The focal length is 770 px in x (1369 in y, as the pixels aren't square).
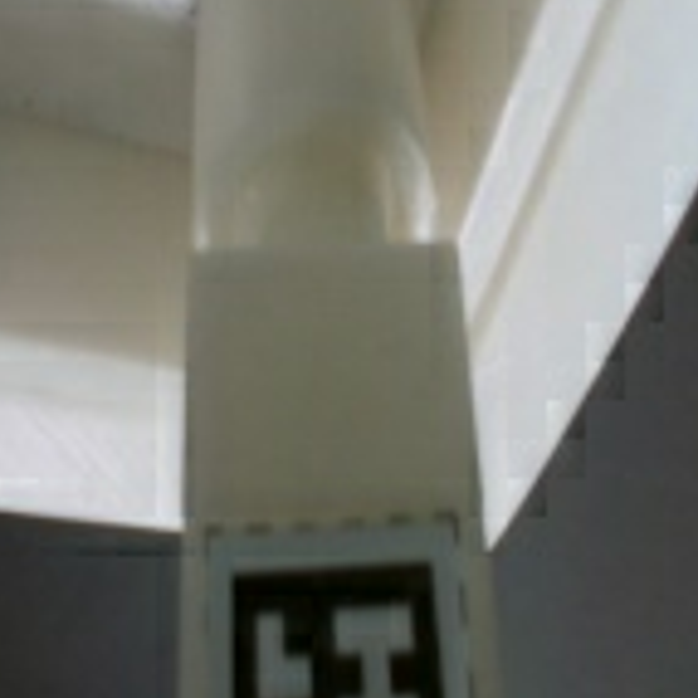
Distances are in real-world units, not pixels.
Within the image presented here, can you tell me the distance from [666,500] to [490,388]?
0.107 metres

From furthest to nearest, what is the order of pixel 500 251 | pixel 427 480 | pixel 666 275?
pixel 666 275, pixel 500 251, pixel 427 480

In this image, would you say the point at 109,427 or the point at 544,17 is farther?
the point at 109,427

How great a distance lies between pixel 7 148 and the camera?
12.0 centimetres

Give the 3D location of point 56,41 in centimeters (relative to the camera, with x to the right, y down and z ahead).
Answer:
(-4.5, -2.7, 11.6)

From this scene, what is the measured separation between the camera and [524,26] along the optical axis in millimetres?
94

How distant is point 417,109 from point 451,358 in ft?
0.097

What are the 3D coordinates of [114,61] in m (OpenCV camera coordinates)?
(-0.037, -0.025, 0.119)

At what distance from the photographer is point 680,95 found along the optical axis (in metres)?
0.099

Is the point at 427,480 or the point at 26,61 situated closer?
the point at 427,480

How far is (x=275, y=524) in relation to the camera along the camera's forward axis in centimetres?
7.0

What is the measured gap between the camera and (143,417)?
120mm

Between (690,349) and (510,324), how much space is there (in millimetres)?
80

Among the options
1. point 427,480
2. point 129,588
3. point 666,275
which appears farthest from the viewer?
point 129,588

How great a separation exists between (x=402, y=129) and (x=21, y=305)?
6.0cm

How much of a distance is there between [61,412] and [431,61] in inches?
2.57

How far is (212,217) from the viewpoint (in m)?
0.097

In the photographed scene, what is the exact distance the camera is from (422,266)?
78 mm

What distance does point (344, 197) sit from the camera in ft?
0.275

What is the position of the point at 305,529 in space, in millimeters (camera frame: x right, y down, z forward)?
(-4, 9, 70)

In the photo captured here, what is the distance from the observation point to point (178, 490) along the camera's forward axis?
130 millimetres
